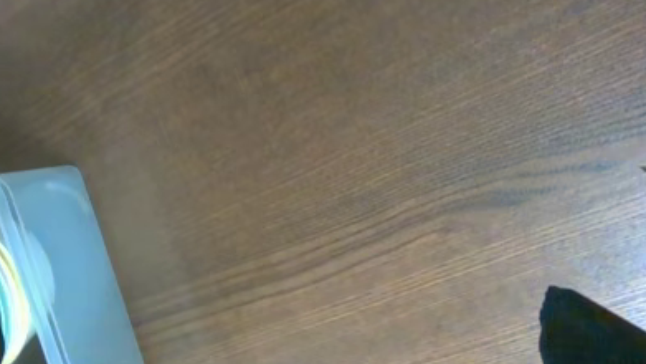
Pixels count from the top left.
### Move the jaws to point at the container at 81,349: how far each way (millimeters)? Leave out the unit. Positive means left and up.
(111, -195)

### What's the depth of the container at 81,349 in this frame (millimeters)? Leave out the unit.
334

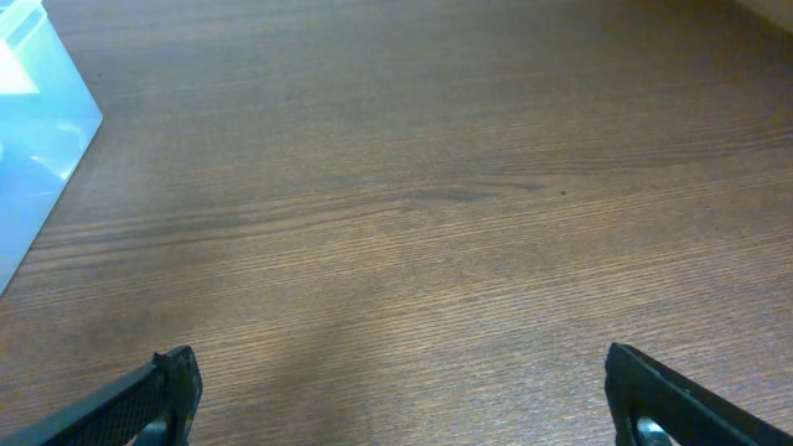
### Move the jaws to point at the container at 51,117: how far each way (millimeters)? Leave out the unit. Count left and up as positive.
(229, 24)

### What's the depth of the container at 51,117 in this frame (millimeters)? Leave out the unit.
265

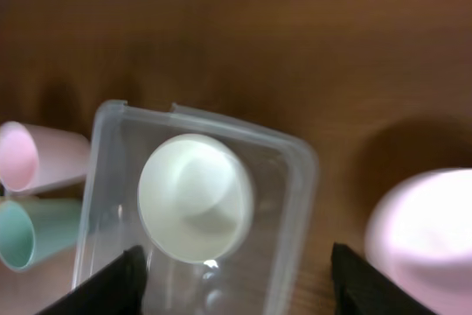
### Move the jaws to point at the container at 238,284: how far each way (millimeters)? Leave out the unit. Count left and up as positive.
(-5, -189)

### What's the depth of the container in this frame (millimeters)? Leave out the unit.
315

